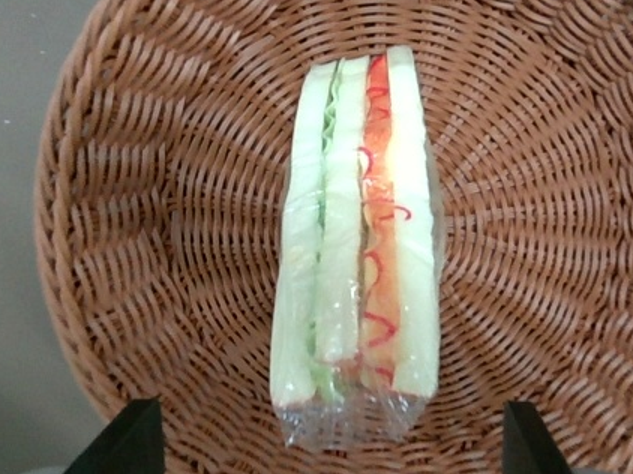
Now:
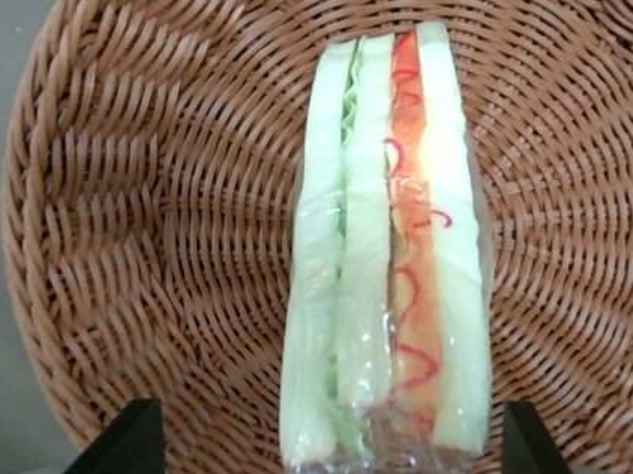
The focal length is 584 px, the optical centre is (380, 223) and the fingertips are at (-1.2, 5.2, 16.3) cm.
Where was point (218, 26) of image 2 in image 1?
[217, 49]
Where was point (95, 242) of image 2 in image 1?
[112, 236]
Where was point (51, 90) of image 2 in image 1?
[77, 107]
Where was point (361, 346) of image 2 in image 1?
[333, 312]
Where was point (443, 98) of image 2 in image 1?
[407, 112]
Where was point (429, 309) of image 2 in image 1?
[390, 284]
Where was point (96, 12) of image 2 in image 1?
[115, 41]
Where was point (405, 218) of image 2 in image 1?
[373, 212]
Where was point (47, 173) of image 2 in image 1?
[73, 177]
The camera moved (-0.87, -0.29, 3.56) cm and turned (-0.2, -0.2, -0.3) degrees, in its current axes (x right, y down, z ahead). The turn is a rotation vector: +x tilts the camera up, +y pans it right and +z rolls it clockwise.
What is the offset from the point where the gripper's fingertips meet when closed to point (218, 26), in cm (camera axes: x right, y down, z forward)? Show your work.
Same point in image 1: (217, 49)
Lens distortion: small
Corrected for the turn = (217, 49) rotated by (0.2, 0.2, 0.3) degrees = (220, 46)
Disparity in y = 46 - 26 = 20 px
Pixels from centre = 46 - 223 = -177 px
Depth = (focal length * move down - pixels from centre * move ahead) / disparity = (584 * (-0.29) - (-177) * 3.56) / 20 = (-169.36 - (-630.12)) / 20 = 460.76 / 20 = 23.0 cm
Right of the camera = (x - centre x) * depth / focal length = (218 - 380) * 23.0 / 584 = -6.4 cm
Down from the camera = (y - centre y) * depth / focal length = (26 - 223) * 23.0 / 584 = -7.8 cm
Offset = (right, down, depth) - fingertips = (-6.4, -7.8, 23.0) - (-1.2, 5.2, 16.3) = (-5.2, -13.0, 6.7) cm
Would closing now pinch that exact spot? no
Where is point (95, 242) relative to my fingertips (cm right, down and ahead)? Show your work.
Same point in image 1: (112, 236)
Lens distortion: small
Corrected for the turn = (112, 236) rotated by (0.2, 0.2, 0.3) degrees = (114, 233)
Disparity in x = 114 - 95 = 19 px
Pixels from centre = 114 - 380 = -266 px
Depth = (focal length * move right - pixels from centre * move ahead) / disparity = (584 * (-0.87) - (-266) * 3.56) / 19 = (-508.08 - (-946.96)) / 19 = 438.88 / 19 = 23.1 cm
Right of the camera = (x - centre x) * depth / focal length = (95 - 380) * 23.1 / 584 = -11.3 cm
Down from the camera = (y - centre y) * depth / focal length = (242 - 223) * 23.1 / 584 = 0.8 cm
Offset = (right, down, depth) - fingertips = (-11.3, 0.8, 23.1) - (-1.2, 5.2, 16.3) = (-10.1, -4.4, 6.8) cm
Would closing now pinch that exact spot? no
